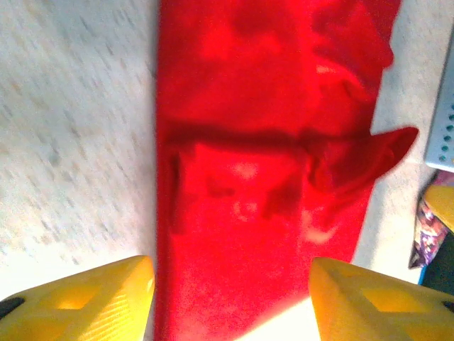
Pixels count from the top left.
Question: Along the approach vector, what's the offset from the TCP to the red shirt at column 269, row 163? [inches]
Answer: Approx. 3.5 inches

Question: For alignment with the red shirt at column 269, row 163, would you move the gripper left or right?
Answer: Right

